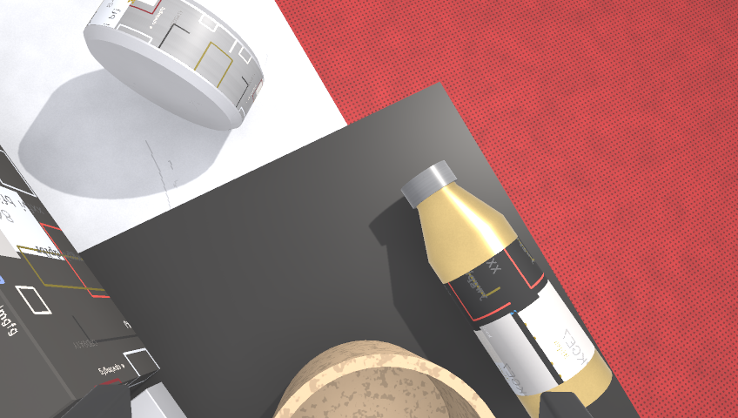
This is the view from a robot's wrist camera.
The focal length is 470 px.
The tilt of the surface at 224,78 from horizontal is 55°.
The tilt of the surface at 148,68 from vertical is 0°.
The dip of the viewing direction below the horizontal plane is 77°.
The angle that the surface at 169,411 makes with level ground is 90°.
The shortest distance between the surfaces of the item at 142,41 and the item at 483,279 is 9.4cm.
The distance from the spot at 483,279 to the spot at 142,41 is 19.4cm.
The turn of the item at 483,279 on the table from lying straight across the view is 57°.
